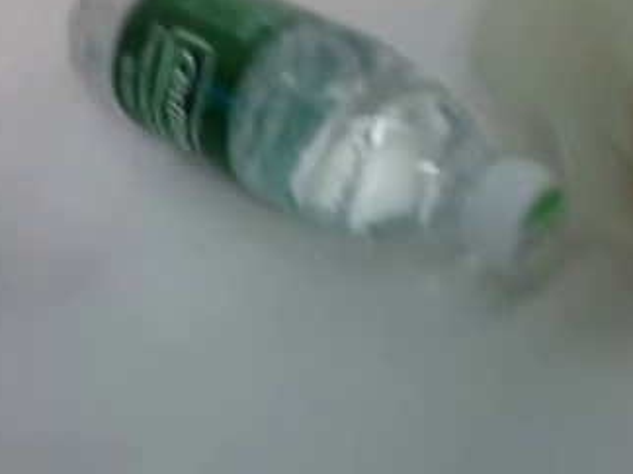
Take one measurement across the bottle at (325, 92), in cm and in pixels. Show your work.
Actual size ~ 5.8 cm
Opposite edges: (276, 203), (352, 32)
Size in pixels = sqrt((352 - 276)**2 + (203 - 32)**2) = 187 px
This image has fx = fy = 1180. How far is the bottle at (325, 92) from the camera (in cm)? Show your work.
Distance from the camera = focal length * actual size / size in pixels = 1180 * 5.8 / 187 = 36.6 cm
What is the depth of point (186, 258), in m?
0.401
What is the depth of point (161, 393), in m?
0.375
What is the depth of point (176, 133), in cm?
39.1
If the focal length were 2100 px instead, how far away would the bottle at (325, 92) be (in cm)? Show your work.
Distance from the camera = focal length * actual size / size in pixels = 2100 * 5.8 / 187 = 65.1 cm
